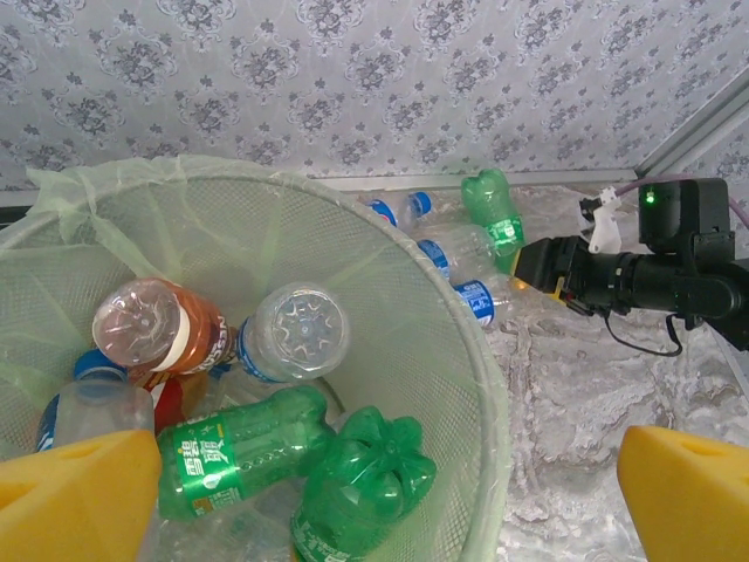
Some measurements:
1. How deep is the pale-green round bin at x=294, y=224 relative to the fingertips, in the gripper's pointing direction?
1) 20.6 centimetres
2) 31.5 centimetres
1)
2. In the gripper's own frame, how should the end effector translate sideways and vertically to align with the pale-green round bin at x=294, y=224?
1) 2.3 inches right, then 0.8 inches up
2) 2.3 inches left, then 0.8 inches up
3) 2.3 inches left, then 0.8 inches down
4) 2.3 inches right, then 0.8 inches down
3)
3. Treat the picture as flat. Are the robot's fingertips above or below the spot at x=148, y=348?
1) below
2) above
1)
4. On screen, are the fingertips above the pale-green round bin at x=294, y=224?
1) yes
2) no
2)
